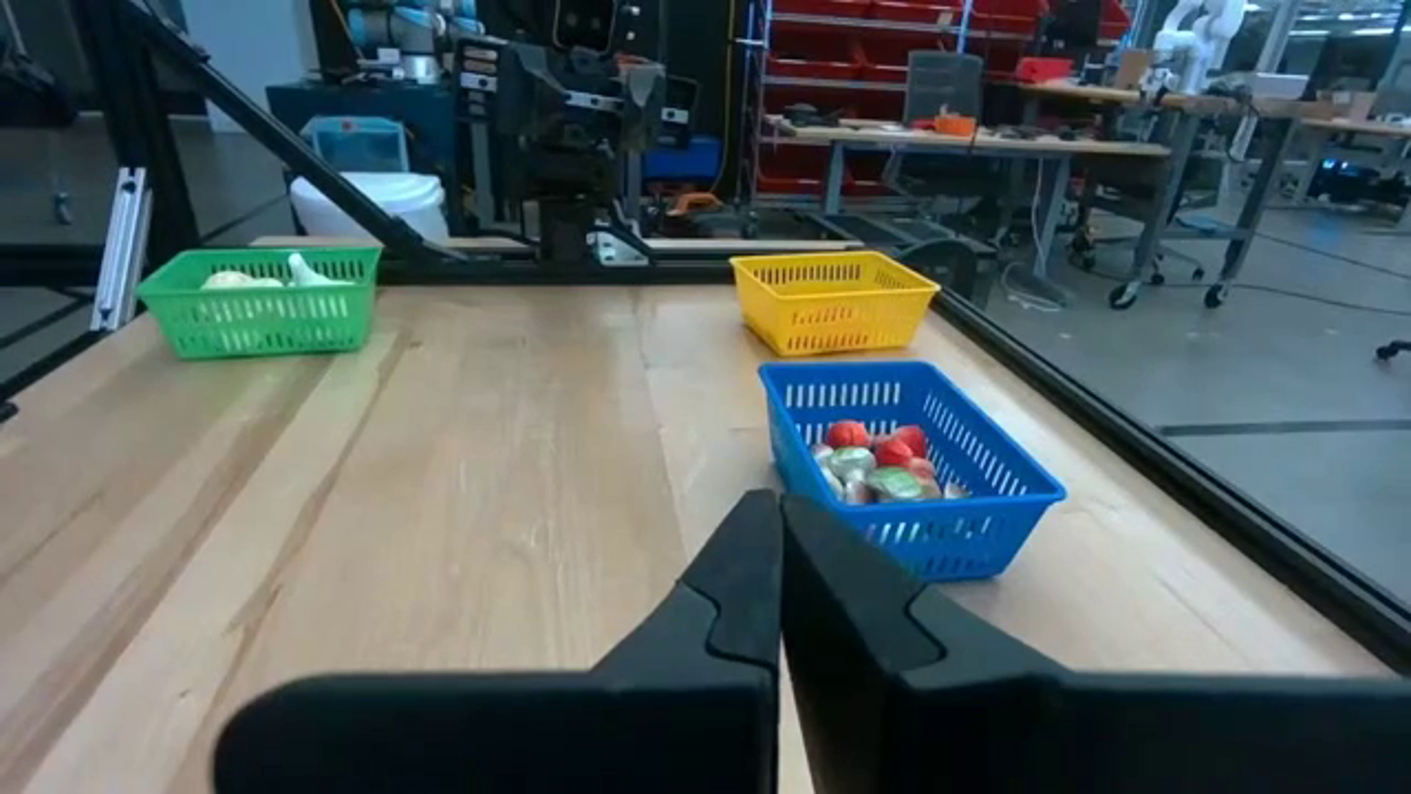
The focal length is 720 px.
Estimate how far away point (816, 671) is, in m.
0.079
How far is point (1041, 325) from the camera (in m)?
3.196
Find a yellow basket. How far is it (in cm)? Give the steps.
Pixel: (841, 301)
Endpoints: (741, 307), (931, 298)
Size in the image = sqrt((931 - 741)**2 + (307 - 298)**2) = 190 px
Actual size ~ 15.8 cm
Depth = focal length * actual size / size in the image = 720 * 15.8 / 190 = 59.9 cm
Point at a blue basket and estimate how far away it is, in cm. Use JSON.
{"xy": [953, 539], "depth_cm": 32.5}
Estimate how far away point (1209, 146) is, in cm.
336.3
